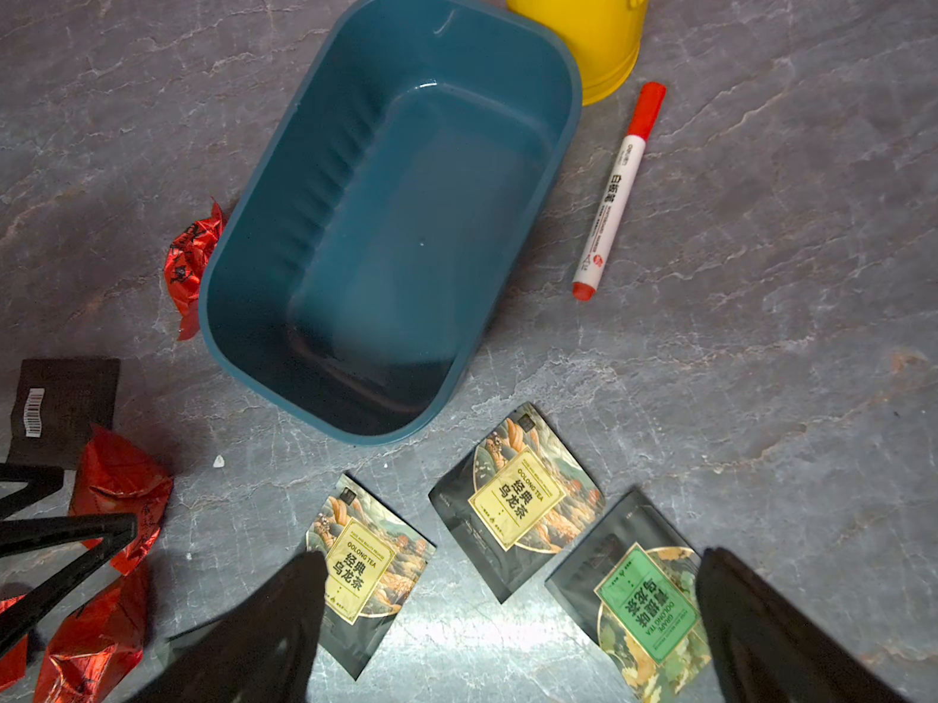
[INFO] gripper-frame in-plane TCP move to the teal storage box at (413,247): left 6.9 cm and up 1.9 cm
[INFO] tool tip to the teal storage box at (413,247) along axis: 22.4 cm
